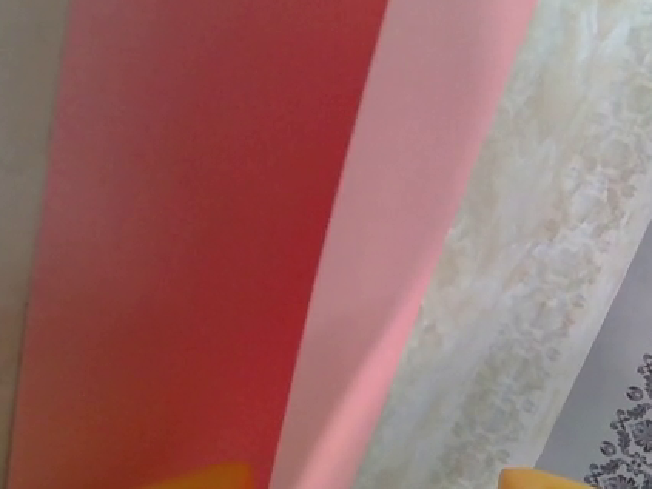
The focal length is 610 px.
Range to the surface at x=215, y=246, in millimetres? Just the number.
84
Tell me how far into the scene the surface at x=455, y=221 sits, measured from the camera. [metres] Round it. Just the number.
0.15
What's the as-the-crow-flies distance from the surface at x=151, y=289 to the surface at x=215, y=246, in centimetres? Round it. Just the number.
1
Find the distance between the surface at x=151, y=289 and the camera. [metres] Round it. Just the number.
0.08
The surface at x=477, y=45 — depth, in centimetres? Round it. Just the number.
12
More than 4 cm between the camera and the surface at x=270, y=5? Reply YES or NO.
YES
